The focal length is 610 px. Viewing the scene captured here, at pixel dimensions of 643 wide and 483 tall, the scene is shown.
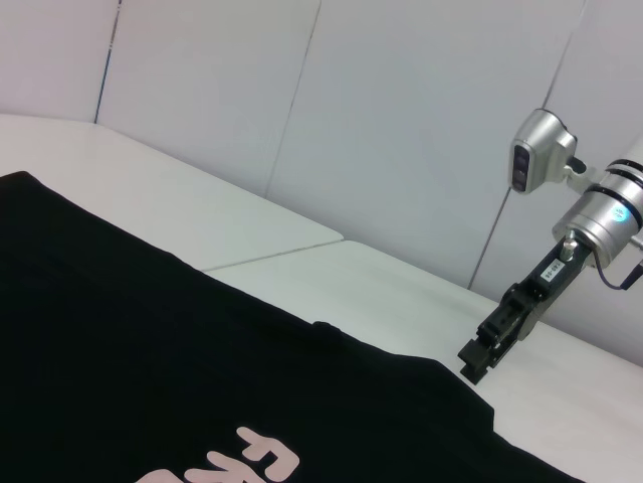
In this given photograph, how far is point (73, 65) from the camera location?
3.352 feet

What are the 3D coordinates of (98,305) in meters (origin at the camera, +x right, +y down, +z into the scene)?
(-0.168, 0.047, 0.481)

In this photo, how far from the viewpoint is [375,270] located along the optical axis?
2.622 ft

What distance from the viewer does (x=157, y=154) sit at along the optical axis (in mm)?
1023

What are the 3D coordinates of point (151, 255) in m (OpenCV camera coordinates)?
(-0.160, 0.010, 0.603)

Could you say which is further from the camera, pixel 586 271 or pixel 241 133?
pixel 241 133

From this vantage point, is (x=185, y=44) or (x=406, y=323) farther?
(x=185, y=44)

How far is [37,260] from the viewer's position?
0.522 meters

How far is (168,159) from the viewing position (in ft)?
3.339

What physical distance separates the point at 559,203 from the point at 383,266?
239 millimetres

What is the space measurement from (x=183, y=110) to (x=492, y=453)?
765mm

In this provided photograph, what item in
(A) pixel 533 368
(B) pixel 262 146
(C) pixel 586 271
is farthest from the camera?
(B) pixel 262 146

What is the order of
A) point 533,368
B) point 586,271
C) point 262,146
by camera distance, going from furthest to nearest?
point 262,146 → point 586,271 → point 533,368

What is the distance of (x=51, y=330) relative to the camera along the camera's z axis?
16.90 inches

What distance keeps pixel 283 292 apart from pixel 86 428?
30.3 centimetres

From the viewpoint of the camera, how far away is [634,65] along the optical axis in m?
0.740

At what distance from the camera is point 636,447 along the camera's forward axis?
54.0 cm

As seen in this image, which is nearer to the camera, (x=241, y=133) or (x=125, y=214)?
(x=125, y=214)

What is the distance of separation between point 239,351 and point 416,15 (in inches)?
22.33

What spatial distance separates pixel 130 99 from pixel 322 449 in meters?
0.832

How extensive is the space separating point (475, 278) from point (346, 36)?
15.29 inches

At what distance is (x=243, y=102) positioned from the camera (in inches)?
38.10

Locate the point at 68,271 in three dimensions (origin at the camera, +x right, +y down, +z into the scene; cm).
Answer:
(-20.8, 2.2, 52.1)
